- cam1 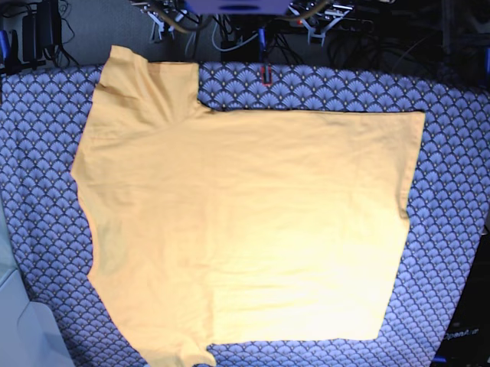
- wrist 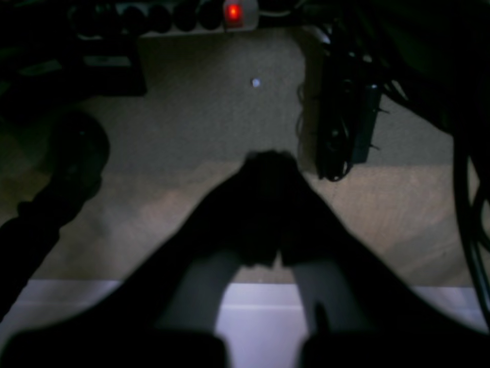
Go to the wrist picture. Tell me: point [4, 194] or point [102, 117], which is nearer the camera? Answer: Point [102, 117]
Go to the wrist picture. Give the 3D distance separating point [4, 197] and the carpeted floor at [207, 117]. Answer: Around 60.6 centimeters
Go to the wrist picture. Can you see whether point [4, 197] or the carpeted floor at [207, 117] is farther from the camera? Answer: Point [4, 197]
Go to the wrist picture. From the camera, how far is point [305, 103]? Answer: Around 54.1 centimeters
